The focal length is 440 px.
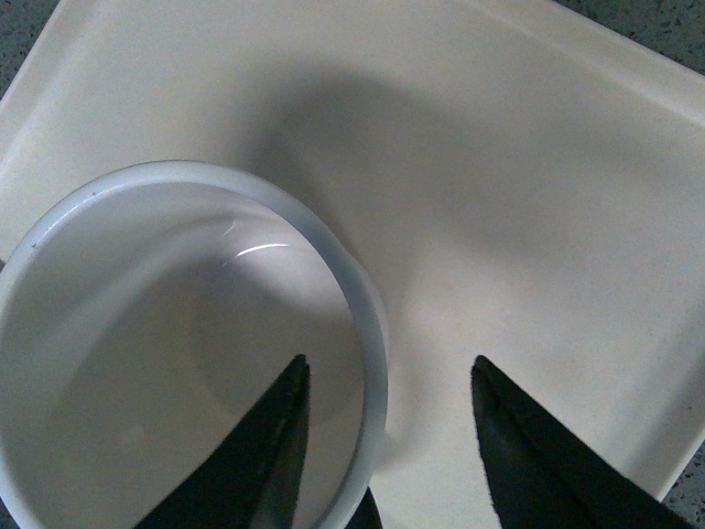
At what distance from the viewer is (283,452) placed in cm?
7.6

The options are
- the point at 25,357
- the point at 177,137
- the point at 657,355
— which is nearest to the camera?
the point at 25,357

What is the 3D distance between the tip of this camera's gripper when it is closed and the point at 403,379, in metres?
0.071

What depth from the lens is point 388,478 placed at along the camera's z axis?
0.166 meters

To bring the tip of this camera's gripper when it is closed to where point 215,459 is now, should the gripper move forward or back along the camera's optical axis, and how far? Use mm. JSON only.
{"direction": "back", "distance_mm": 34}

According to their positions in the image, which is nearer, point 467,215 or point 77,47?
point 467,215

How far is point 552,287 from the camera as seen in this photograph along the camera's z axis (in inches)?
6.43

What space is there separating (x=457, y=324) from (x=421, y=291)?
0.019m

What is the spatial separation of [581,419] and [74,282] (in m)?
0.169

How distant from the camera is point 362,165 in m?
0.178

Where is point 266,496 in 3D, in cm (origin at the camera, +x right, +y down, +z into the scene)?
(-1.3, 3.5, 6.7)

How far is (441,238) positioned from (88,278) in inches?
4.68

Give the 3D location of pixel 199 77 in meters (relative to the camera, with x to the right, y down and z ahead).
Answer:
(-0.067, -0.085, 0.192)

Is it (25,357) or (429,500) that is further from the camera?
(429,500)

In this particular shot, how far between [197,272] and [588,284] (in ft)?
0.489

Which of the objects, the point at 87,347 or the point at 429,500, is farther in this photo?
the point at 429,500

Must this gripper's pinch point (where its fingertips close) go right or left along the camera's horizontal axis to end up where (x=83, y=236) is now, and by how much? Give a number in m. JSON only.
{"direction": "left", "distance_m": 0.072}

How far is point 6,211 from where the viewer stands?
20.1 centimetres

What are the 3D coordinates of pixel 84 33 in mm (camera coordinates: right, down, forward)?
(-124, -109, 201)

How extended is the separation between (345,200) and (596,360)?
0.368ft

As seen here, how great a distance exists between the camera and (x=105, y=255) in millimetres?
116

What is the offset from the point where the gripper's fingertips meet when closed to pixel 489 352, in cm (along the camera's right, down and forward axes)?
(4.4, 0.8, 6.4)

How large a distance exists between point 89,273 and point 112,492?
5.7 cm

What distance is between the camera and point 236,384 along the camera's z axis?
6.89 inches

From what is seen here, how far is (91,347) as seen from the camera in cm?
12.3

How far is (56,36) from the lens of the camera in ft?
0.646

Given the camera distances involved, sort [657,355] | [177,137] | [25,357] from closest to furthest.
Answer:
[25,357]
[657,355]
[177,137]
